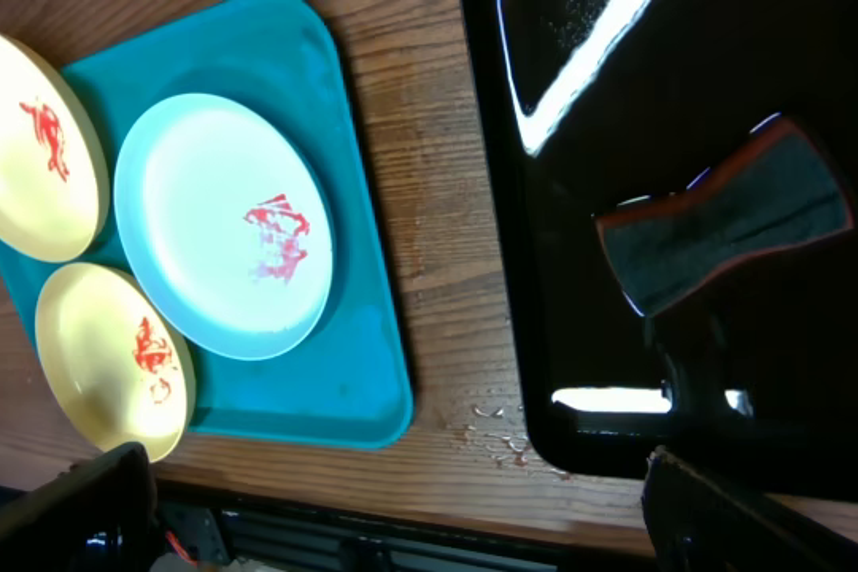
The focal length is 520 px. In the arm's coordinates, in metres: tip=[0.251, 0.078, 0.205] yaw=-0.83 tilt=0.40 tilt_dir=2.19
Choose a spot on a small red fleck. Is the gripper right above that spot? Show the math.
Small red fleck: pixel (48, 134)
Going straight down, the gripper lands at: (550, 216)
Error right in the picture ≈ -0.386 m
Error up in the picture ≈ 0.026 m
Picture right, in the arm's axes = (cos(yaw), sin(yaw)) = (cos(-0.83), sin(-0.83)) = (0.675, -0.738)
Picture up, in the arm's axes = (-sin(yaw), cos(yaw)) = (0.738, 0.675)
Move = error right × picture right + error up × picture up = -0.386 × (0.675, -0.738) + 0.026 × (0.738, 0.675) = (-0.241, 0.302) m
New position = tip + move = (0.251, 0.078) + (-0.241, 0.302) = (0.010, 0.380) m
Length of the move = √((-0.241)² + 0.302²) = 0.386 m
Lined up (within 0.02 m)? 0.386 ≥ 0.02, so no
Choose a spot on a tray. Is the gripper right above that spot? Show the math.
Tray: pixel (247, 53)
Going straight down, the gripper lands at: (550, 216)
Error right in the picture ≈ -0.195 m
Error up in the picture ≈ 0.082 m
Picture right, in the arm's axes = (cos(yaw), sin(yaw)) = (cos(-0.83), sin(-0.83)) = (0.675, -0.738)
Picture up, in the arm's axes = (-sin(yaw), cos(yaw)) = (0.738, 0.675)
Move = error right × picture right + error up × picture up = -0.195 × (0.675, -0.738) + 0.082 × (0.738, 0.675) = (-0.071, 0.199) m
New position = tip + move = (0.251, 0.078) + (-0.071, 0.199) = (0.180, 0.277) m
Length of the move = √((-0.071)² + 0.199²) = 0.211 m
Lined up (within 0.02 m)? 0.211 ≥ 0.02, so no
